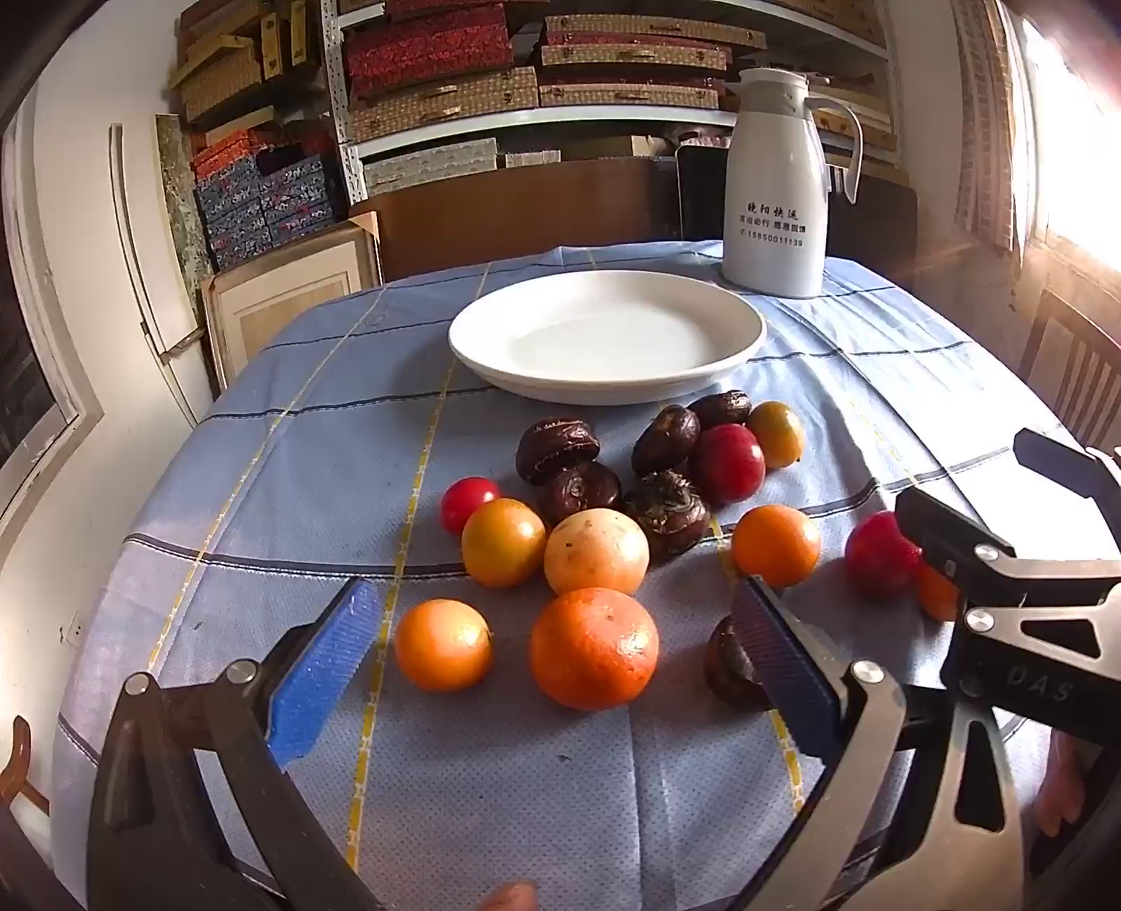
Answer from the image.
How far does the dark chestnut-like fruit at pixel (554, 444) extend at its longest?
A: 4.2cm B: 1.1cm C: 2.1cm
A: 4.2cm
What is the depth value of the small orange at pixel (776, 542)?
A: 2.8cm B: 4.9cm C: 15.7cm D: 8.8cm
C: 15.7cm
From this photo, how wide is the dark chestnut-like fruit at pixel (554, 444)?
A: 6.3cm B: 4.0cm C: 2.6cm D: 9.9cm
C: 2.6cm
